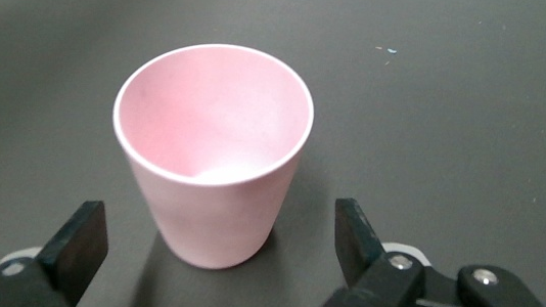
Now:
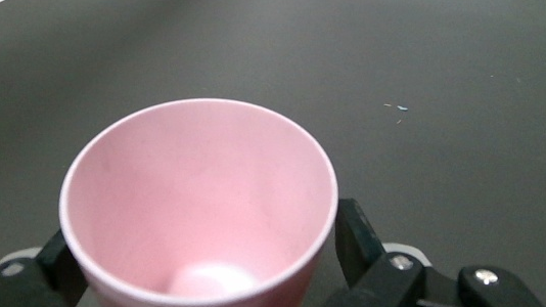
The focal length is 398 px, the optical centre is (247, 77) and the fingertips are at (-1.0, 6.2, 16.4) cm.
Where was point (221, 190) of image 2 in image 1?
[230, 116]
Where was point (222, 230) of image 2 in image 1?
[231, 147]
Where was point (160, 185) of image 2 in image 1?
[183, 110]
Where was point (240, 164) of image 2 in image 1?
[246, 96]
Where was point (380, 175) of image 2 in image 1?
[364, 109]
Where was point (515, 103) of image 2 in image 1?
[496, 49]
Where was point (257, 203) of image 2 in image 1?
[258, 126]
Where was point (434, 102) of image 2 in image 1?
[421, 46]
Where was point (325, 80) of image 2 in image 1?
[325, 23]
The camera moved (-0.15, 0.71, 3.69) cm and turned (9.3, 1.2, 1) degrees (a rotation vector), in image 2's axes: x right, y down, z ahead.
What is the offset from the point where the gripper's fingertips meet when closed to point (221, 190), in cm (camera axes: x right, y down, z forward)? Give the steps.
Same point in image 1: (230, 116)
Lens distortion: small
Corrected for the turn = (230, 116) rotated by (-9.3, -1.2, -1) degrees = (222, 183)
Disparity in y = 183 - 190 = -7 px, too small to triangulate
Depth by eye ~ 15.3 cm
Right of the camera = (x - centre x) * depth / focal length = (221 - 247) * 15.3 / 398 = -1.0 cm
Down from the camera = (y - centre y) * depth / focal length = (190 - 77) * 15.3 / 398 = 4.3 cm
Offset = (right, down, depth) - fingertips = (-1.0, 4.3, 15.3) - (-1.0, 6.2, 16.4) = (0.0, -1.9, -1.1) cm
If I closed now, would that point be between the fingertips? no
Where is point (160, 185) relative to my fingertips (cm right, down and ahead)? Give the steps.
Same point in image 1: (183, 110)
Lens distortion: small
Corrected for the turn = (183, 110) rotated by (-9.3, -1.2, -1) degrees = (174, 178)
Disparity in x = 174 - 160 = 14 px
Pixels from centre = 174 - 247 = -73 px
Depth = (focal length * move right - pixels from centre * move ahead) / disparity = (398 * (-0.15) - (-73) * 3.69) / 14 = (-59.7 - (-269.37)) / 14 = 209.67 / 14 = 15.0 cm
Right of the camera = (x - centre x) * depth / focal length = (160 - 247) * 15.0 / 398 = -3.3 cm
Down from the camera = (y - centre y) * depth / focal length = (185 - 77) * 15.0 / 398 = 4.1 cm
Offset = (right, down, depth) - fingertips = (-3.3, 4.1, 15.0) - (-1.0, 6.2, 16.4) = (-2.3, -2.1, -1.4) cm
If I closed now, would that point be between the fingertips? no
